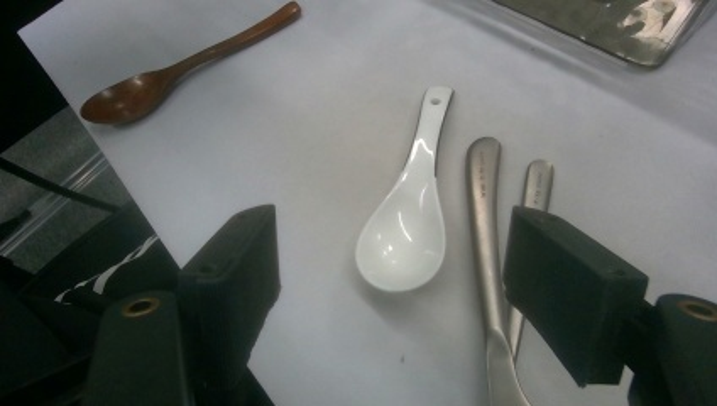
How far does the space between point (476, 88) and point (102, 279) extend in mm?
313

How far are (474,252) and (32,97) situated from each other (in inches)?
60.07

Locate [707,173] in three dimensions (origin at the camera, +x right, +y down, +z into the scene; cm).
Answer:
(17.0, -1.5, 17.8)

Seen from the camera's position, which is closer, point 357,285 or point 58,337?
point 357,285

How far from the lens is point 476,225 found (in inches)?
7.42

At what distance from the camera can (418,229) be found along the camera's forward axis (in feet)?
0.627

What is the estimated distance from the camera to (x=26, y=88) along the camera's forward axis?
45.18 inches

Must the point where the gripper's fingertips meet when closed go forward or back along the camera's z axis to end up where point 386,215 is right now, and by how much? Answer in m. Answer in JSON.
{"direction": "forward", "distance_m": 0.083}

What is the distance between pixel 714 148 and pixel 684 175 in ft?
0.071

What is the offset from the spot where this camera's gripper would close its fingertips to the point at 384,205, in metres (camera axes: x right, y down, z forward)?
(0.005, -0.005, 0.086)

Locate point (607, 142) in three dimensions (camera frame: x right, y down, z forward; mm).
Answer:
(134, -32, 195)

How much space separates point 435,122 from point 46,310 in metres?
0.274

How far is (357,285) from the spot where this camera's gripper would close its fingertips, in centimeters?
8.8

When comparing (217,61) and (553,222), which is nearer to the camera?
(553,222)

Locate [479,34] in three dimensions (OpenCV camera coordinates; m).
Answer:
(0.081, -0.112, 0.244)

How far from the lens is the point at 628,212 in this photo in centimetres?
17.8

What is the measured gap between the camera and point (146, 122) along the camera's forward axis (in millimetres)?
276

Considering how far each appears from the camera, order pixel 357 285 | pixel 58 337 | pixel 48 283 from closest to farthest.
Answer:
pixel 357 285
pixel 58 337
pixel 48 283

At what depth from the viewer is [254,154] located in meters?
0.242

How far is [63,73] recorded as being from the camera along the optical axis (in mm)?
323

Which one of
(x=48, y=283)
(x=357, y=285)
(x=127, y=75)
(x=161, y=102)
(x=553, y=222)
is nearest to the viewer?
(x=553, y=222)

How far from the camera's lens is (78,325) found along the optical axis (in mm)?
234

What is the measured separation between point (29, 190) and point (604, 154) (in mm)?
1586

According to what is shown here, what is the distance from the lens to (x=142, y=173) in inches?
10.09

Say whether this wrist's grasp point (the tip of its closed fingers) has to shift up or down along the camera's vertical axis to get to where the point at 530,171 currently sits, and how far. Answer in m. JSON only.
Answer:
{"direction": "up", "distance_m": 0.023}

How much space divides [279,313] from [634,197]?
7.45 inches
